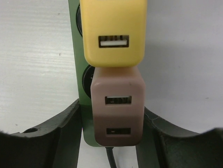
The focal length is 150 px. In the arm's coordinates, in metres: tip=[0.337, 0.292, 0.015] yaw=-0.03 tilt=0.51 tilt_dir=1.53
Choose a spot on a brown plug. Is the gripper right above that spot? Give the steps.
Brown plug: pixel (117, 99)
Going straight down, the gripper lands at: (107, 101)
Gap right in the image ≈ 0.006 m
Gap up in the image ≈ 0.033 m
Image right, in the arm's axes = (cos(yaw), sin(yaw)) = (cos(-0.03), sin(-0.03)) = (1.000, -0.030)
Image up, in the arm's axes = (-sin(yaw), cos(yaw)) = (0.030, 1.000)
Move = gap right * image right + gap up * image up = 0.006 * (1.000, -0.030) + 0.033 * (0.030, 1.000) = (0.007, 0.033) m
New position = tip + move = (0.337, 0.292) + (0.007, 0.033) = (0.344, 0.325) m
Distance to move = sqrt(0.007^2 + 0.033^2) = 0.034 m
Lined up (within 0.02 m)? 0.034 >= 0.02, so no
